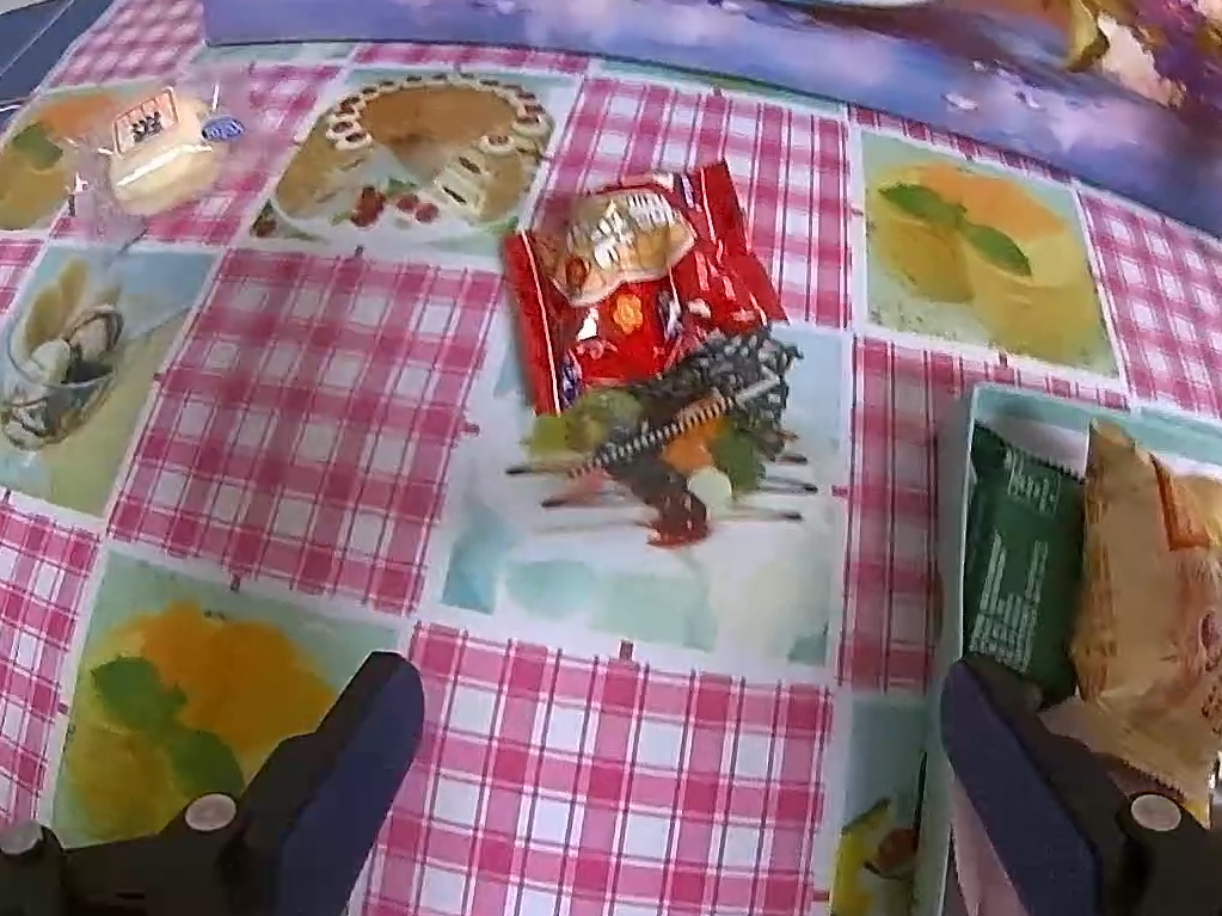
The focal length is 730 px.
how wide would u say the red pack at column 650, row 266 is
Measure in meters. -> The red pack at column 650, row 266: about 0.078 meters.
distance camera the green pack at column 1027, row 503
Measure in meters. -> The green pack at column 1027, row 503 sits about 0.205 meters away.
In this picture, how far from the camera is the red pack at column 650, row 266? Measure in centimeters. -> I'd estimate 21.4 centimeters.
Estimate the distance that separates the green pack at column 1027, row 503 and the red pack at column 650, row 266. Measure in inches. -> roughly 5.3 inches
